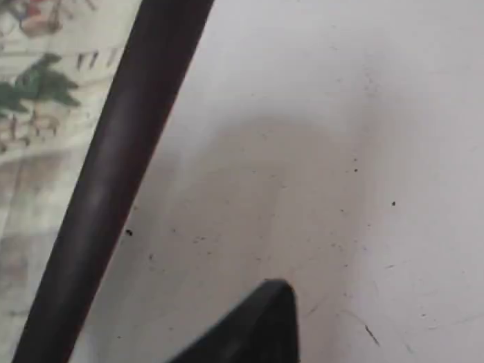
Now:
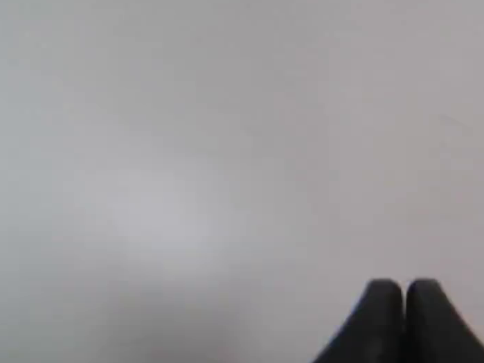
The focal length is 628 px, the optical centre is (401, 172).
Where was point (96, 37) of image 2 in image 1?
out of view
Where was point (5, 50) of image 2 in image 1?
out of view
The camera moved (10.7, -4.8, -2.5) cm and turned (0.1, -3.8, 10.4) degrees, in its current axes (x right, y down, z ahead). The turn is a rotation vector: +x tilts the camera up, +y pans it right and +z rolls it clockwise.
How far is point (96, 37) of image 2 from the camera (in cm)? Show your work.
Same point in image 1: out of view, so can't triangulate
Depth by eye ≈ 38.0 cm
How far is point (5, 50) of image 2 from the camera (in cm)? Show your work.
Same point in image 1: out of view, so can't triangulate
Depth by eye ≈ 41.3 cm
